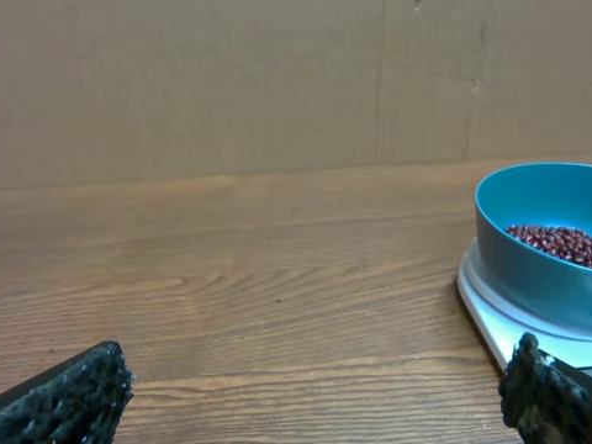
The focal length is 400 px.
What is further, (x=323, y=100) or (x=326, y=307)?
(x=323, y=100)

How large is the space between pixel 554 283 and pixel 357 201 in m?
0.301

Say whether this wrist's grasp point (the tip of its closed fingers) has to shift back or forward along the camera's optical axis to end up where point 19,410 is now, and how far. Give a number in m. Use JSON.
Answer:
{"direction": "back", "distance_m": 0.028}

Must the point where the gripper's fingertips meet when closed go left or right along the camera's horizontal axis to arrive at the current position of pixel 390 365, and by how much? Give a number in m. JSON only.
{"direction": "right", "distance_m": 0.064}

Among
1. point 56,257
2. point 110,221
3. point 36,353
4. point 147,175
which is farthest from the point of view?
point 147,175

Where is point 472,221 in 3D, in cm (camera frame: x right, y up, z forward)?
(20.7, 0.1, 45.3)

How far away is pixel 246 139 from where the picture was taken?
0.603 m

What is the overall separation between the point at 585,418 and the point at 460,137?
1.997ft

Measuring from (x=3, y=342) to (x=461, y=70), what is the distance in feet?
2.027

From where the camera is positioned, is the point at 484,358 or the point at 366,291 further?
the point at 366,291

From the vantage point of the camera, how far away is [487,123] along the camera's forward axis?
0.606m

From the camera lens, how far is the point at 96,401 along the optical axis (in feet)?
0.286

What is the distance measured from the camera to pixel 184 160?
0.615 meters

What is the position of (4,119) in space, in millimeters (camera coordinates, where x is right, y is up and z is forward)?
(-400, 142, 577)

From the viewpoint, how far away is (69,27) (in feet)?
1.718

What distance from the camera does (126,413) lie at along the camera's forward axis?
27.5 centimetres

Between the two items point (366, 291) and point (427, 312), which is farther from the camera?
point (366, 291)

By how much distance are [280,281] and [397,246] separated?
0.133 metres

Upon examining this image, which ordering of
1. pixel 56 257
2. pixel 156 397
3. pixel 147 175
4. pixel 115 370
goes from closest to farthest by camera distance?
pixel 115 370 < pixel 156 397 < pixel 56 257 < pixel 147 175

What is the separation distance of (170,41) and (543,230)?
1.616 ft

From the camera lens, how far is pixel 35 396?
70 mm

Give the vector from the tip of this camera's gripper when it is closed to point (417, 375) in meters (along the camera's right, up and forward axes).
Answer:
(0.081, -0.076, 0.185)

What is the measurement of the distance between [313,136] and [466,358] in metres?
0.404

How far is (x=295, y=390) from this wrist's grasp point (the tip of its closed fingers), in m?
0.201

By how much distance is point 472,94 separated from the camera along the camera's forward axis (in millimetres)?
582

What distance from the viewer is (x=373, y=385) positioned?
0.906 feet

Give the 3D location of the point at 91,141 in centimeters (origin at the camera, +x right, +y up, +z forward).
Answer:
(-29.2, 11.6, 59.6)
